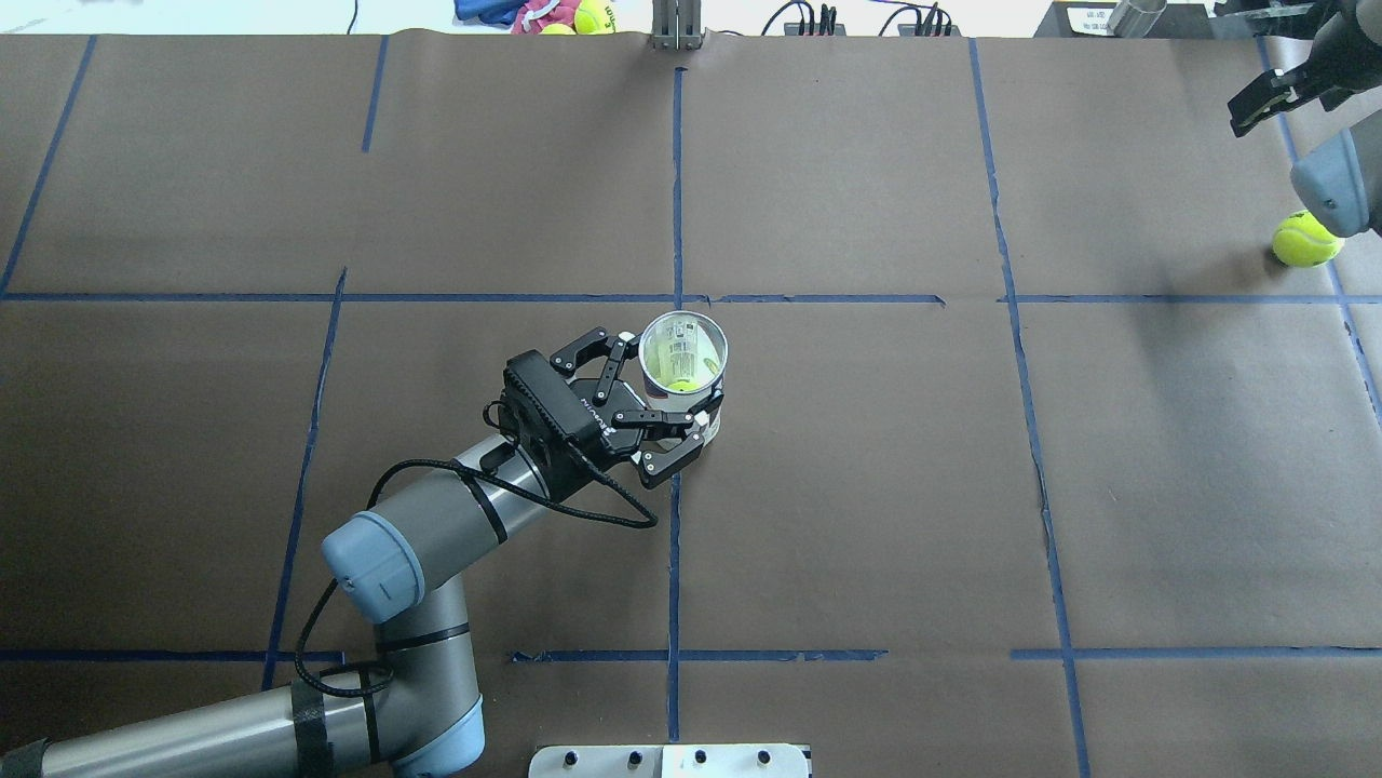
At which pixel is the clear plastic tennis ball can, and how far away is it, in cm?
(677, 349), 71.7 cm
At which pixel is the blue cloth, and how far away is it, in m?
(501, 14), 1.177 m
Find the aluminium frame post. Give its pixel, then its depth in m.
(676, 24), 0.991 m
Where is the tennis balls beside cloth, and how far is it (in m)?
(591, 16), 1.113 m
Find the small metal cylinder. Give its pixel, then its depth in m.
(1133, 17), 1.069 m
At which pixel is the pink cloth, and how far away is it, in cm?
(532, 16), 115.8 cm
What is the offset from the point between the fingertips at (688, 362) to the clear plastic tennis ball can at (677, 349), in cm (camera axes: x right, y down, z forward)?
-1.1, -1.4, 3.8
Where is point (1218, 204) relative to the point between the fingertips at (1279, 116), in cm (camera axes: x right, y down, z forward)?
3.3, 6.0, 14.1
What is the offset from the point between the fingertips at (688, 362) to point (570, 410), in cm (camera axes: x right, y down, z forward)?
-8.1, 3.8, -15.0
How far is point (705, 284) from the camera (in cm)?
90.2
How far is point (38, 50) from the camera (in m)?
1.022
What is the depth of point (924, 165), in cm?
97.0
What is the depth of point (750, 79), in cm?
101.7
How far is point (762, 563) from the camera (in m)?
0.791
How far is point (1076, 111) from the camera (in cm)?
99.3
